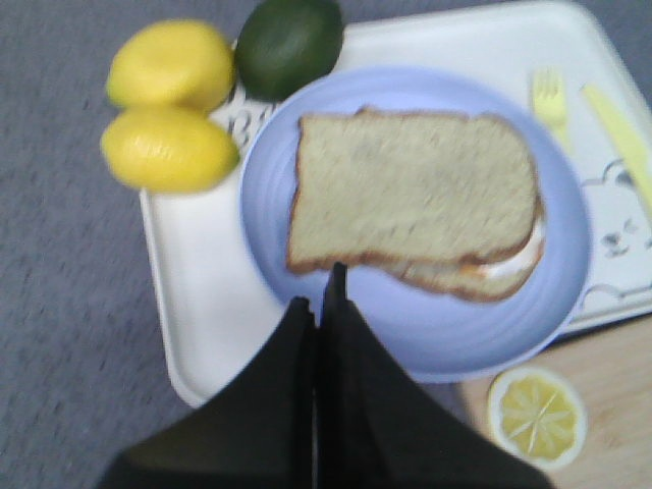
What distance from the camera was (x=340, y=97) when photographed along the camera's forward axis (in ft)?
1.17

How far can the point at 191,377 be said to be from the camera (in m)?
0.30

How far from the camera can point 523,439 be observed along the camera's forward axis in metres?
0.28

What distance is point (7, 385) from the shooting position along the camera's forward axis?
29.2 centimetres

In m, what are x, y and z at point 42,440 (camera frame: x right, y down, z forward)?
(-0.161, 0.123, 0.284)

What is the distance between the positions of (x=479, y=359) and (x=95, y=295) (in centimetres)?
23.6

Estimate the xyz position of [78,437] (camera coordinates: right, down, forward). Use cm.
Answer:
(-14.0, 12.2, 28.6)

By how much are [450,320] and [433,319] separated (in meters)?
0.01

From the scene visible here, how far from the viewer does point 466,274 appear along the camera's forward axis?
11.67 inches

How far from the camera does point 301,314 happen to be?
4.47 inches

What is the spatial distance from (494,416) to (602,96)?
25.9 centimetres

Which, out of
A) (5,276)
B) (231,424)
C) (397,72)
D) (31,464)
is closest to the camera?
(231,424)

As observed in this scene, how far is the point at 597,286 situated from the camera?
0.34 meters

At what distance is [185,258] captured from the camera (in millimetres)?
326

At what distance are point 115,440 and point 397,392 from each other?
0.26 meters

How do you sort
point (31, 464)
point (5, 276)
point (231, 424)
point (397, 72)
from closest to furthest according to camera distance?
point (231, 424) < point (31, 464) < point (5, 276) < point (397, 72)

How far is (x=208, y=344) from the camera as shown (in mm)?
308

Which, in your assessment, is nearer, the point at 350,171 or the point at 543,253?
the point at 350,171

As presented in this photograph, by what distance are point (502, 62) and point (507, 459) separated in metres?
0.39

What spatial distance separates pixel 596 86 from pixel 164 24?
0.32m

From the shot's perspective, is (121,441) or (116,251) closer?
(121,441)

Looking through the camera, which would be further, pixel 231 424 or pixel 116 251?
pixel 116 251

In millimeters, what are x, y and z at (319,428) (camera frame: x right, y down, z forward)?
(-2, 43, 105)
